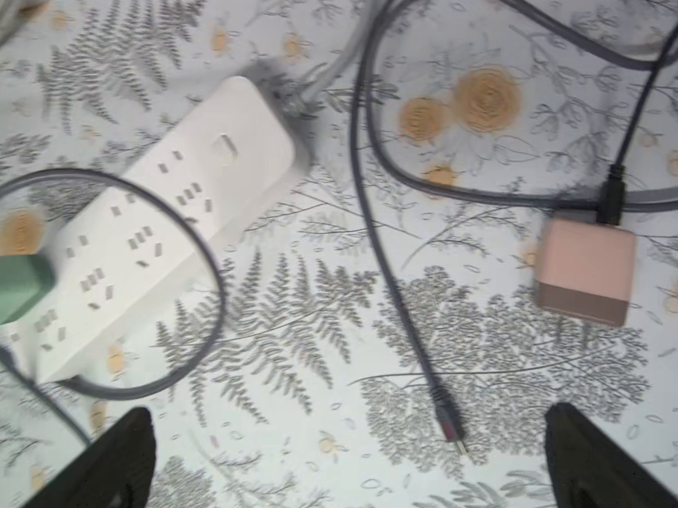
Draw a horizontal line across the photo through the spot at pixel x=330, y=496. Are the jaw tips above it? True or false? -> true
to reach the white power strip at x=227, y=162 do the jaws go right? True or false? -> false
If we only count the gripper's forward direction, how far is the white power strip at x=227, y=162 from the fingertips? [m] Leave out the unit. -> 0.175
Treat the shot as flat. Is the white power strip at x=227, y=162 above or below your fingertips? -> above
